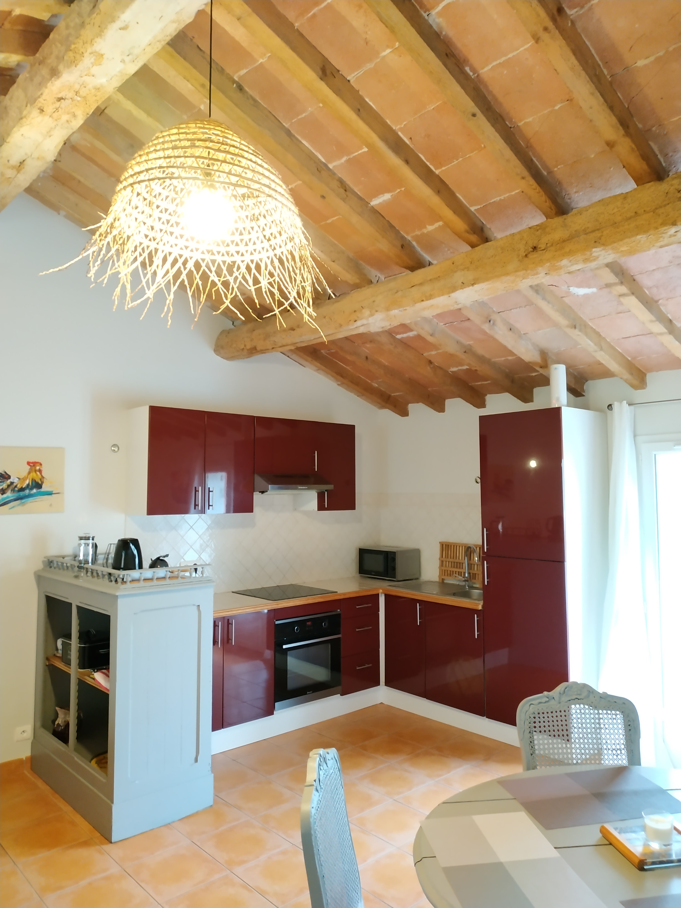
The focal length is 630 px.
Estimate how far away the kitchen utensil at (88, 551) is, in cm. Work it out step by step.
Endpoints: (88, 534), (86, 564)
Real span ≈ 18.1 cm
Span in pixels = √((88 − 86)² + (564 − 534)²) = 30 px
Depth = focal length × real span ÷ span in pixels = 630 × 18.1 ÷ 30 = 380.1 cm
